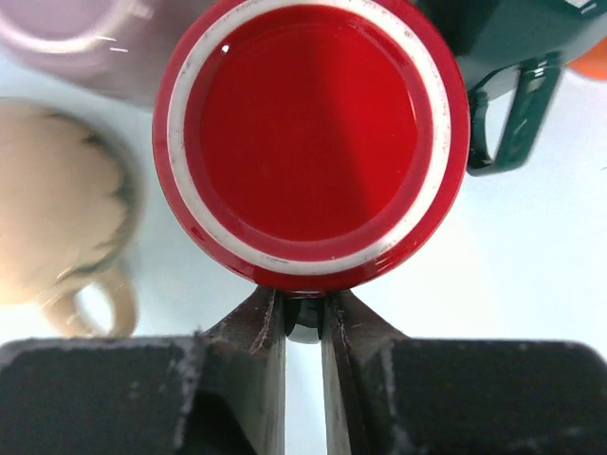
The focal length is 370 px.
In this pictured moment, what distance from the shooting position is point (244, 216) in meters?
0.100

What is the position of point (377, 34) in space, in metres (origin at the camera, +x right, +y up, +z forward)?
(0.018, 0.050, 0.094)

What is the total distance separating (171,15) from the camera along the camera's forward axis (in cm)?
14.1

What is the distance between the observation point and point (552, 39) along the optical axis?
4.61 inches

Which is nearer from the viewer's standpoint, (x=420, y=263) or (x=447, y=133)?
(x=447, y=133)

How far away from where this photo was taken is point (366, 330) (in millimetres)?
81

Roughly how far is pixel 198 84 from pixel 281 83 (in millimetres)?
22

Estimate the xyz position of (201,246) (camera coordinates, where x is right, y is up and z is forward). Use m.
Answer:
(-0.028, -0.005, 0.098)

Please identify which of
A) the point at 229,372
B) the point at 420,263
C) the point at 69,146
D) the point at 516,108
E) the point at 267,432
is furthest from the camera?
the point at 420,263

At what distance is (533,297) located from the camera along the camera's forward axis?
22.4 centimetres

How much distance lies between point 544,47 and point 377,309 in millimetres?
159

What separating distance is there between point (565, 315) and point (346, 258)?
0.201 m

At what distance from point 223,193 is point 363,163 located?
38 millimetres

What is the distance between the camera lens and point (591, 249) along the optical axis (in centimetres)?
21.7

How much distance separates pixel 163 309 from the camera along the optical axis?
23.8 cm

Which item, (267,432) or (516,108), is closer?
(267,432)

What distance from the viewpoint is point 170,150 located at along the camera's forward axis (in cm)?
9.7

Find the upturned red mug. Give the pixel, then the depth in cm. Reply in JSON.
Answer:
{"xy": [311, 142], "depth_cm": 9.9}
